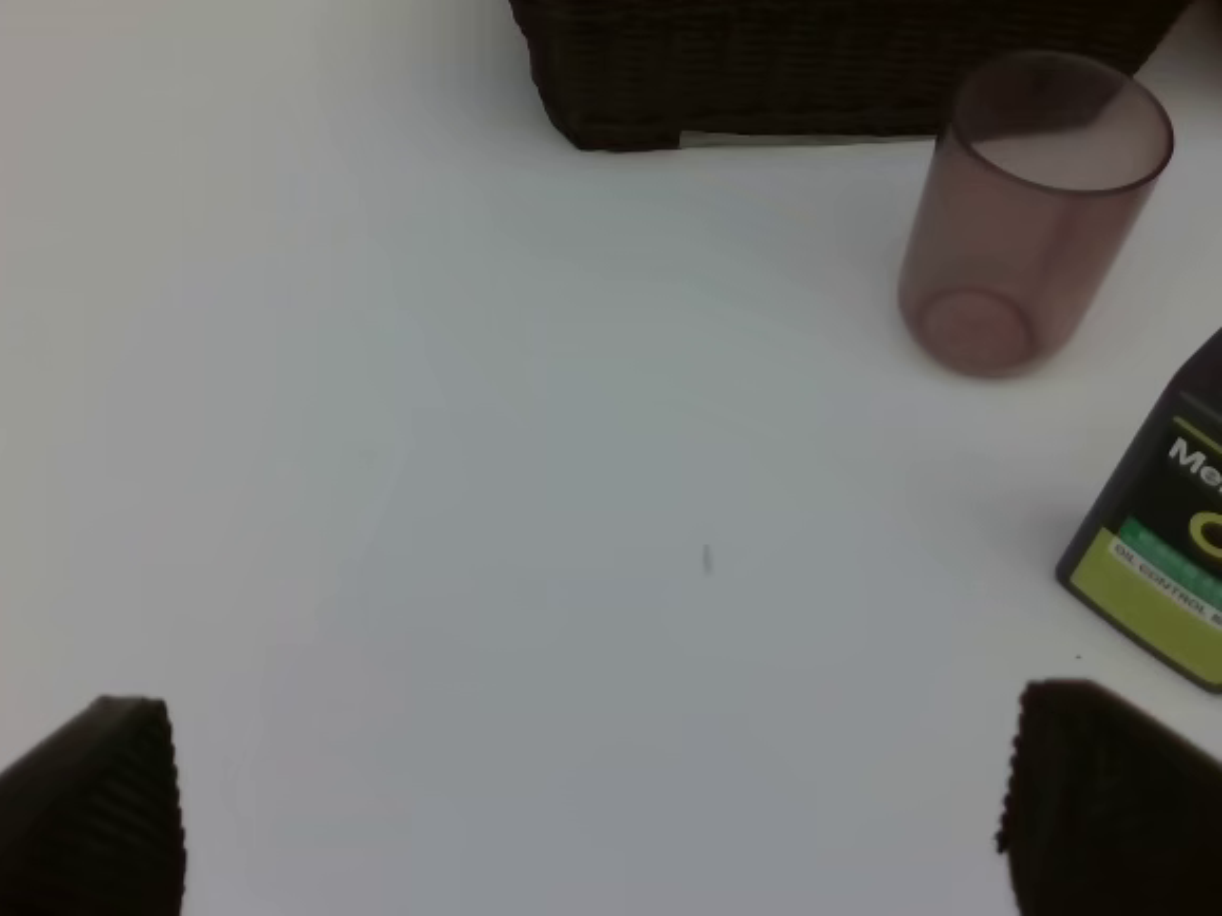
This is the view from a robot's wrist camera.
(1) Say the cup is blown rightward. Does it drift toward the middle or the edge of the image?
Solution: the edge
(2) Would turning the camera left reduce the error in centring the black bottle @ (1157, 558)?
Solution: no
